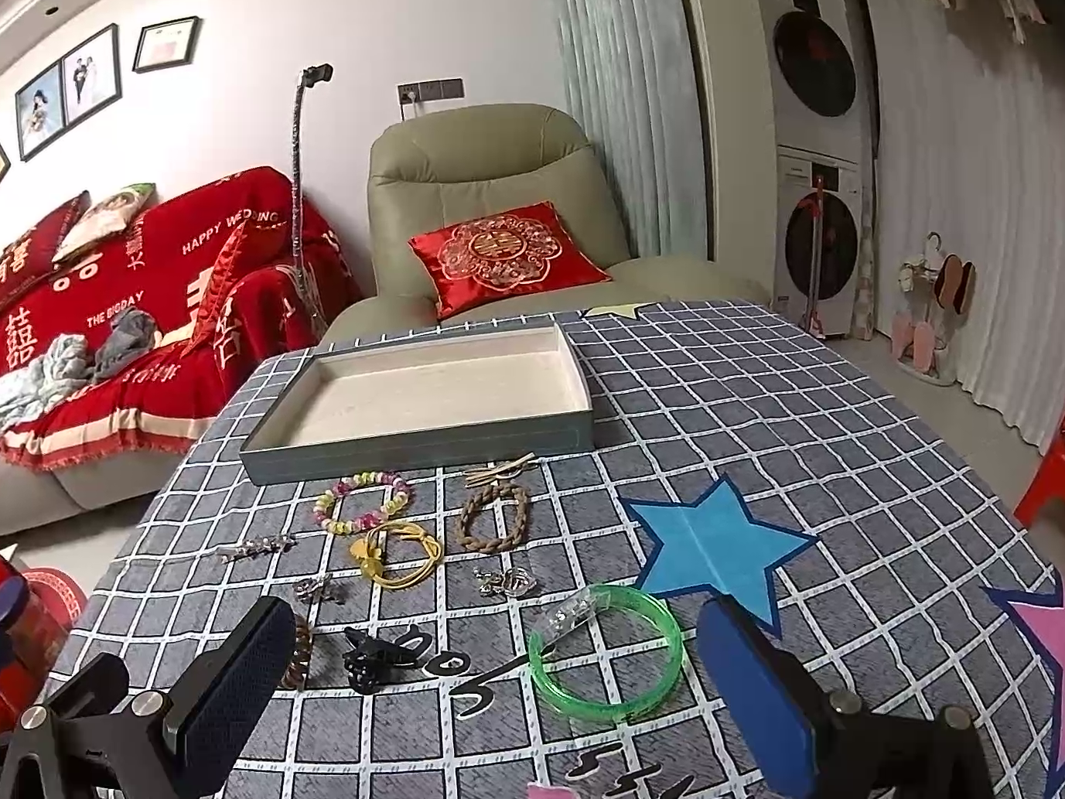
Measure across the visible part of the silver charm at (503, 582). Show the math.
Actual size ~ 3.2 cm
Edge pixels: (480, 585), (537, 580)
Size in the image = sqrt((537 - 480)**2 + (585 - 580)**2) = 57 px
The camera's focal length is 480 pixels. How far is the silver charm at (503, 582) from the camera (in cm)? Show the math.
Depth = focal length * actual size / size in the image = 480 * 3.2 / 57 = 26.9 cm
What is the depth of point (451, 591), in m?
0.26
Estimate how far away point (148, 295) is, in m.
1.33
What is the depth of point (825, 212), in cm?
141.0
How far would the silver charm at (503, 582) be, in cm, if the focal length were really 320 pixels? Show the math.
Depth = focal length * actual size / size in the image = 320 * 3.2 / 57 = 18.0 cm
